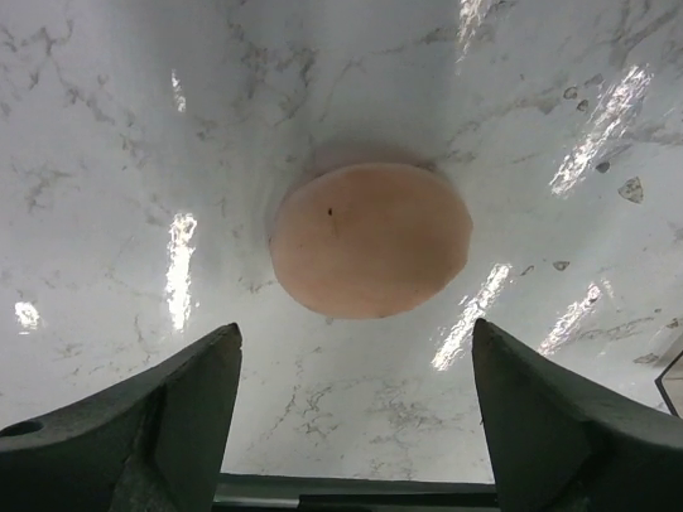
The estimated depth of pixel [51, 48] from the camera is 0.112 m.
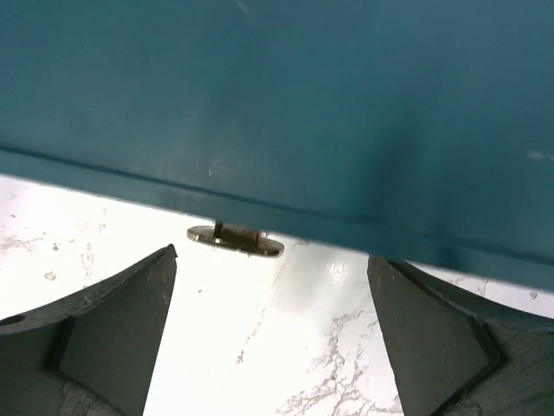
The estimated depth of pixel [487, 250] from the camera is 0.095 m.
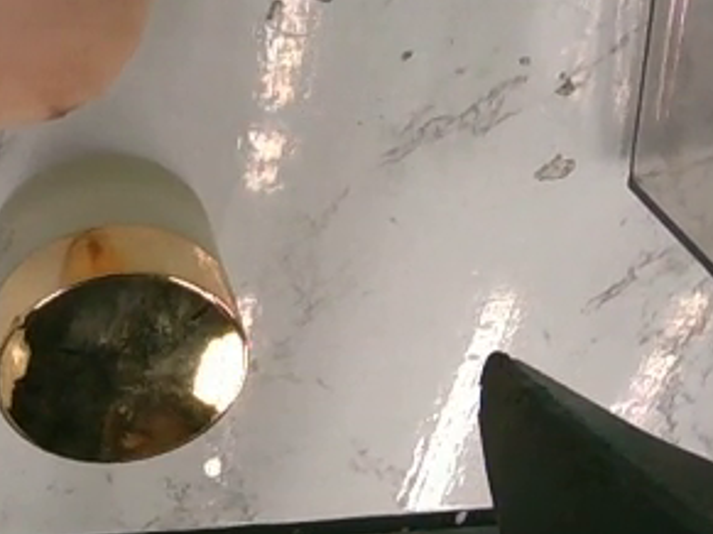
The estimated depth of pixel [285, 331] from the camera is 0.272 m.
